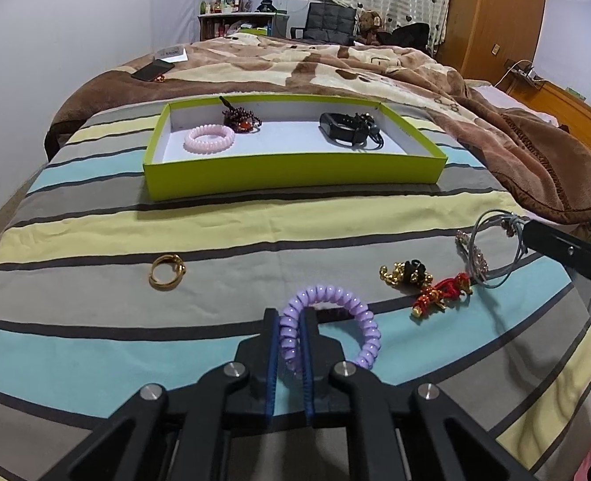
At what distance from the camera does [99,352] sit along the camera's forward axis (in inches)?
4.22

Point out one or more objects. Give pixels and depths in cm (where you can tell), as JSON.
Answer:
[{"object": "red knotted charm", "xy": [442, 295], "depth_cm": 15.1}, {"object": "black band", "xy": [346, 130]}, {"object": "striped bedspread", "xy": [70, 340], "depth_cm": 10.6}, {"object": "gold ring", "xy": [167, 271]}, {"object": "black-and-gold charm", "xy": [406, 272], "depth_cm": 15.9}, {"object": "pink coil bracelet", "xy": [209, 138]}]

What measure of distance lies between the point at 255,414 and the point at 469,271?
184 millimetres

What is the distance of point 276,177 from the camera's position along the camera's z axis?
8.00 inches

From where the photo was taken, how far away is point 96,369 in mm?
100

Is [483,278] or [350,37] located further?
[350,37]

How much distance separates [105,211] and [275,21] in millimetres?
2493

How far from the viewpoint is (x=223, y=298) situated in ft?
0.468

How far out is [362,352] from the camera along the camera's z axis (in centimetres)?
12.1

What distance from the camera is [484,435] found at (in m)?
0.043

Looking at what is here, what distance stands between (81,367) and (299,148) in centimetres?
25.7

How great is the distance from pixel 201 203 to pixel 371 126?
231 mm

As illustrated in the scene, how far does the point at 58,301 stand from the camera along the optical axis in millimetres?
119

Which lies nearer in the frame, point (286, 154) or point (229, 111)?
point (286, 154)

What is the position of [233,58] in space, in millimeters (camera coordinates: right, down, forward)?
(-221, -671, 820)

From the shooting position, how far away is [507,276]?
6.94 inches

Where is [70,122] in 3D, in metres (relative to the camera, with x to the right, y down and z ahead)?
(-0.612, -0.328, 0.500)

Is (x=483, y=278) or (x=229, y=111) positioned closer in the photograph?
(x=483, y=278)
